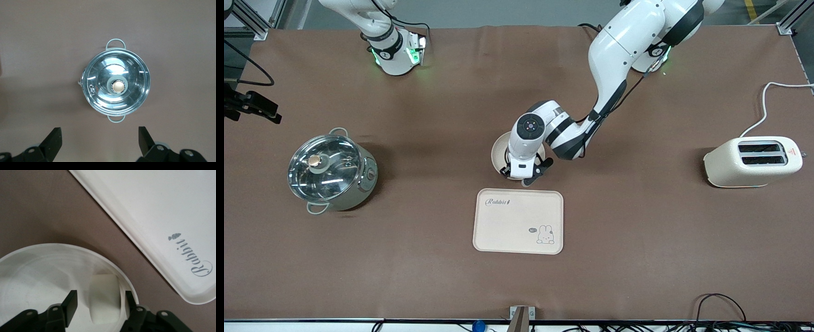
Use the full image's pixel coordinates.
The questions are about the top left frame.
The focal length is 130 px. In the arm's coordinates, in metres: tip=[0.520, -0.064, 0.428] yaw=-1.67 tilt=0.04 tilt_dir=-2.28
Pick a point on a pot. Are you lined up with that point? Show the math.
Pot: pixel (115, 86)
Spot straight below the gripper: (102, 83)
Offset right in the picture ≈ 0.043 m
Offset up in the picture ≈ 0.011 m (measured in the arm's xy plane; from this camera angle, the point appears below the landing spot)
Picture right, in the arm's axes = (cos(yaw), sin(yaw)) = (cos(-1.67), sin(-1.67)) = (-0.099, -0.995)
Picture up, in the arm's axes = (-sin(yaw), cos(yaw)) = (0.995, -0.099)
Move = offset right × picture right + offset up × picture up = 0.043 × (-0.099, -0.995) + 0.011 × (0.995, -0.099) = (0.007, -0.044) m
Target = tip + move = (0.520, -0.064) + (0.007, -0.044) = (0.527, -0.108) m
Length of the move = √(0.007² + (-0.044)²) = 0.045 m
Lined up (within 0.02 m)? 0.045 ≥ 0.02, so no
